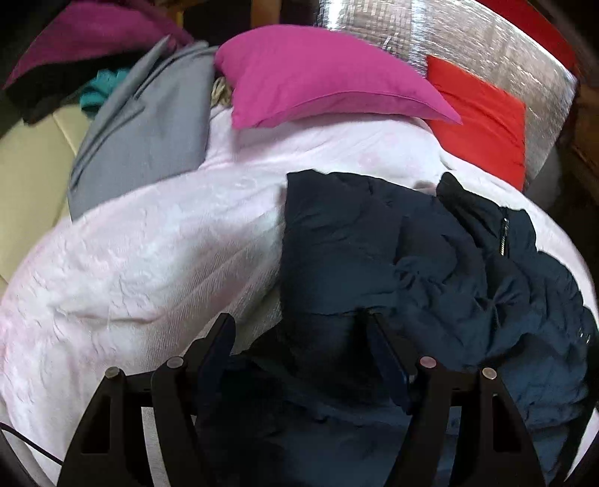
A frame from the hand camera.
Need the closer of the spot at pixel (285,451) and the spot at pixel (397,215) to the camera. The spot at pixel (285,451).
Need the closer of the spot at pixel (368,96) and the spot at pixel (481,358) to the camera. The spot at pixel (481,358).
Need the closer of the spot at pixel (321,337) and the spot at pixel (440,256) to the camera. The spot at pixel (321,337).
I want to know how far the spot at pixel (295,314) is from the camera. 0.125 m.
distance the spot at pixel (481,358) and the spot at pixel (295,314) 0.122 m.
